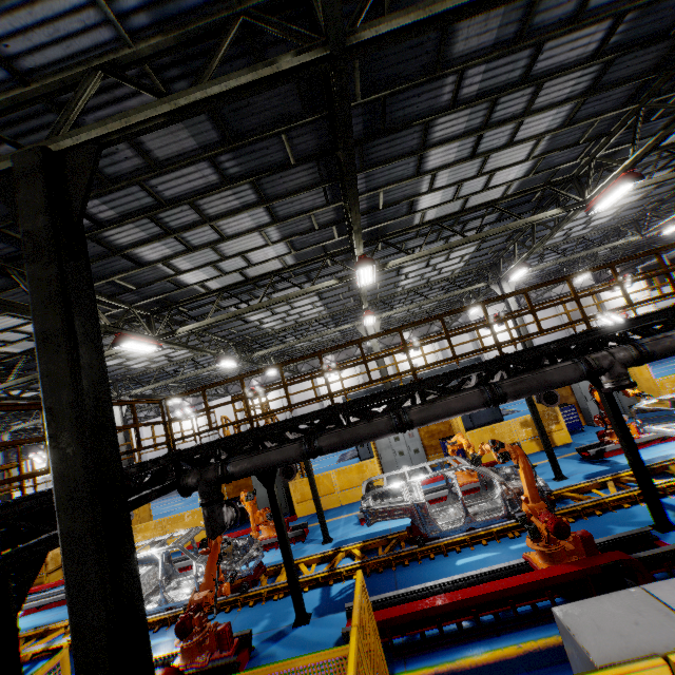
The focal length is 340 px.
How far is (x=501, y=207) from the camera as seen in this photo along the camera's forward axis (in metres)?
12.0

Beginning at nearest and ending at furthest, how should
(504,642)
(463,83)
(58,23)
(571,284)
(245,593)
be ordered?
(58,23), (504,642), (463,83), (571,284), (245,593)

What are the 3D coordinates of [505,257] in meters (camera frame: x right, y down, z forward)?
(9.22, -4.36, 18.50)

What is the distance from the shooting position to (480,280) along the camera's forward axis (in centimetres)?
2119

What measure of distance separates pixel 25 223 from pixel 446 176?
8.92m

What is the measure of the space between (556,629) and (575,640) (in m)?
4.04

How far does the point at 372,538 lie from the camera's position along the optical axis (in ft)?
31.9

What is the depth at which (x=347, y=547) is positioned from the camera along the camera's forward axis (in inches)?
382

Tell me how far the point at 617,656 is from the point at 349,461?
2327cm

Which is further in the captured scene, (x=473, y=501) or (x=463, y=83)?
(x=473, y=501)

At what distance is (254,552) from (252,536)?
3.08ft

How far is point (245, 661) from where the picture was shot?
6367 millimetres

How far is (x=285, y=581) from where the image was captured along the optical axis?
8.69 metres

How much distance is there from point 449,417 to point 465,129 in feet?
20.8

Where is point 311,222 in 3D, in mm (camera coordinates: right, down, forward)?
(-720, -3219, 9406)

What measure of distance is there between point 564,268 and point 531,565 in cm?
2441

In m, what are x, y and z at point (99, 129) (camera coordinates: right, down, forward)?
(-2.87, -2.51, 4.07)

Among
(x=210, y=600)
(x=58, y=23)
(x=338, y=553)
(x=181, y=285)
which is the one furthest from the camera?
(x=181, y=285)

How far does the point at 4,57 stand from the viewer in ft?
13.1

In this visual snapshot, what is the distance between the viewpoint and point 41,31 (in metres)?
3.86

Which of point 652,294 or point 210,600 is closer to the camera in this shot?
point 210,600

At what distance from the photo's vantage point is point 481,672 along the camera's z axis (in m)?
4.85
